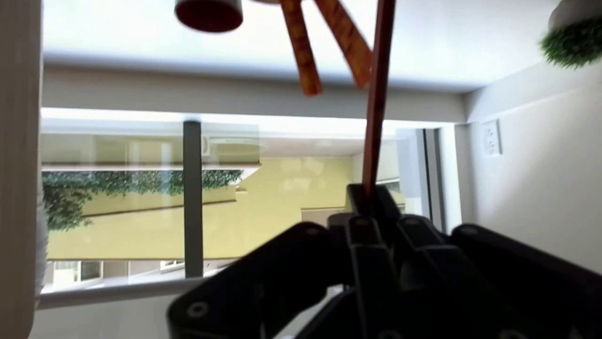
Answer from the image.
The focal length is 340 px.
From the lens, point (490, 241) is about 11 cm away.
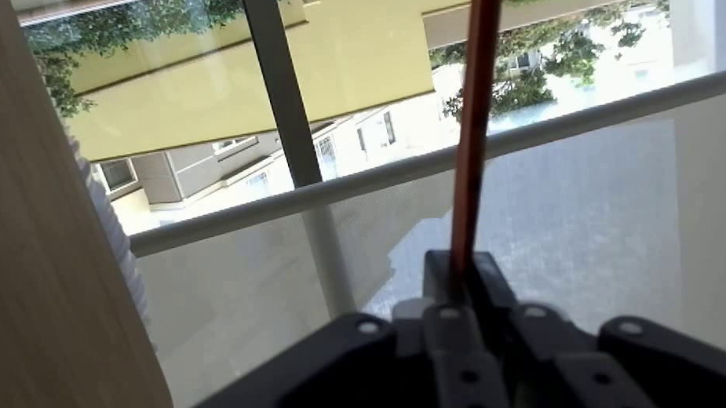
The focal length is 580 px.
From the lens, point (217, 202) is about 100 cm away.
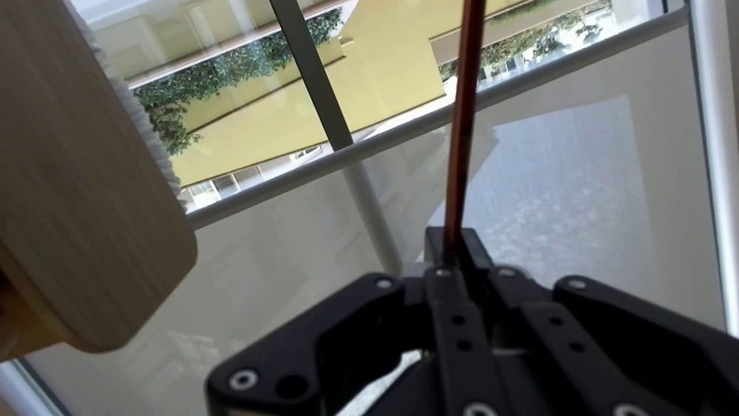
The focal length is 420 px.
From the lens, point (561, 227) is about 108 cm away.
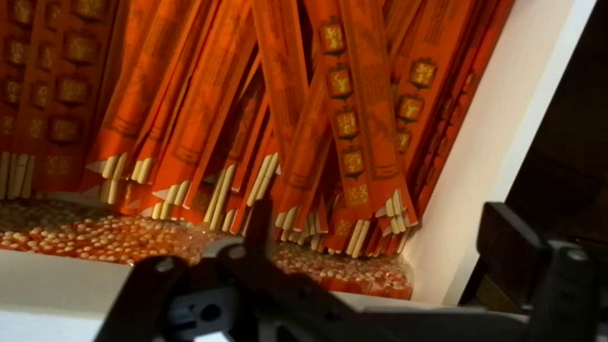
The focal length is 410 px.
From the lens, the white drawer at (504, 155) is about 25 cm away.
